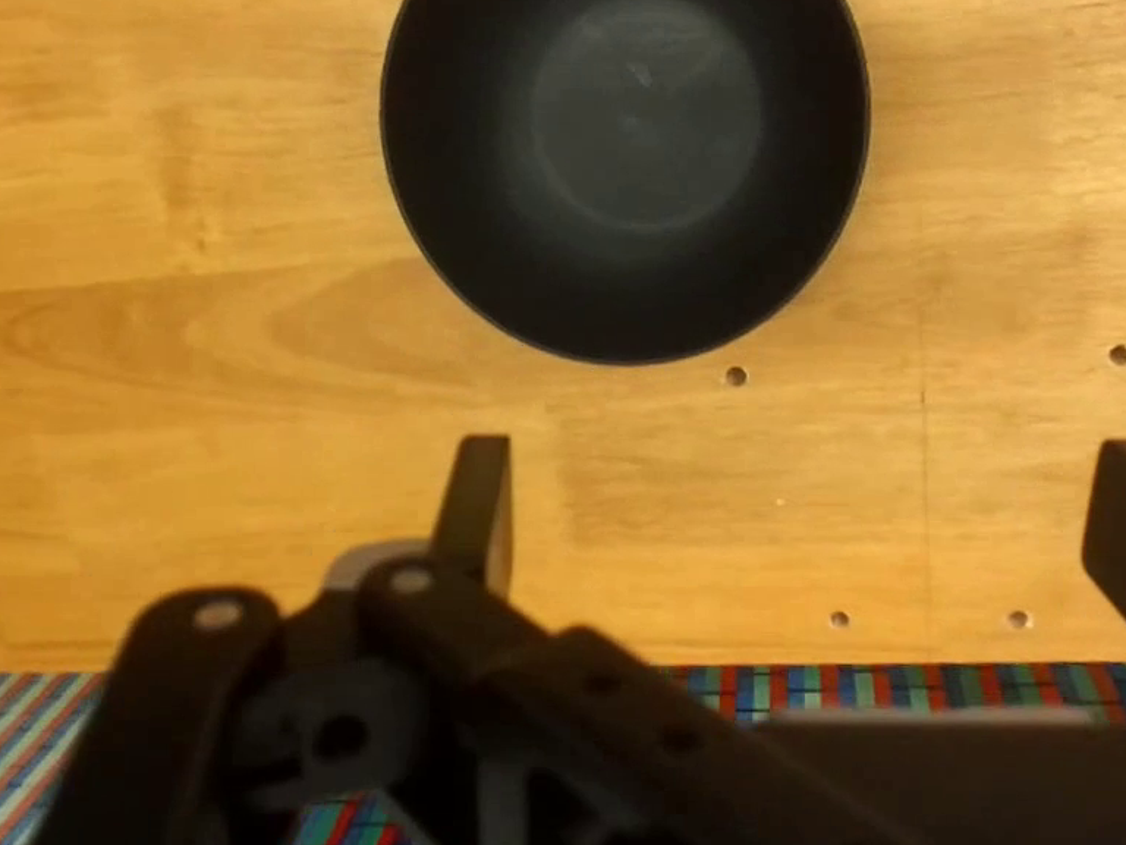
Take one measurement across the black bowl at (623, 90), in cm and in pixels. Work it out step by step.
Physical size ≈ 17.5 cm
Edges: (381, 111), (868, 111)
Size in pixels = 868 - 381 = 487 px
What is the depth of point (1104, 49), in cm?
41.5
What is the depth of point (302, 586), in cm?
56.2
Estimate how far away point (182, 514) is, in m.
0.56
